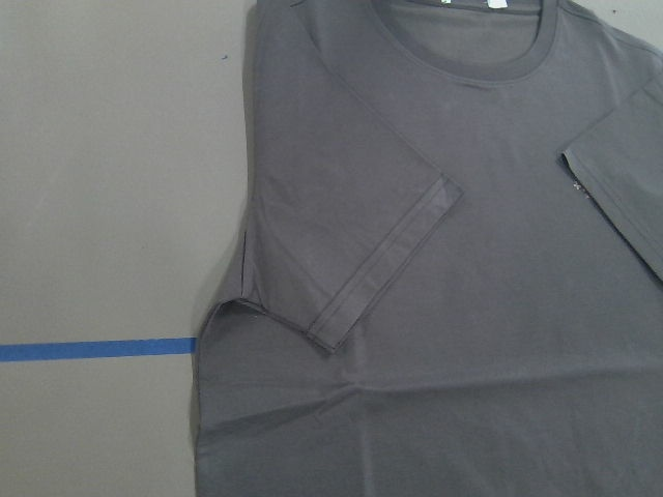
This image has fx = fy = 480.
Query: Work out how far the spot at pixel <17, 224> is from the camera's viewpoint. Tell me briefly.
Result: Relative to the camera, the spot at pixel <17, 224> sits at a depth of 308 mm.
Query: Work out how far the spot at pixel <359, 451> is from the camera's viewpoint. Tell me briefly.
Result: Relative to the camera, the spot at pixel <359, 451> sits at a depth of 321 mm.
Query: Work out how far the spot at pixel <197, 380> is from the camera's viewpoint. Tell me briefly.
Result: Relative to the camera, the spot at pixel <197, 380> sits at a depth of 309 mm.
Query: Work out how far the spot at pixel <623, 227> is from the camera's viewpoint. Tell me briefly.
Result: Relative to the camera, the spot at pixel <623, 227> sits at a depth of 423 mm.
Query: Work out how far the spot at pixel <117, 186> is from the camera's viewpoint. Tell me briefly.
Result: Relative to the camera, the spot at pixel <117, 186> sits at a depth of 330 mm.
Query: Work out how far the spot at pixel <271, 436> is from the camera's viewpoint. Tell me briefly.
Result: Relative to the camera, the spot at pixel <271, 436> sits at a depth of 310 mm.
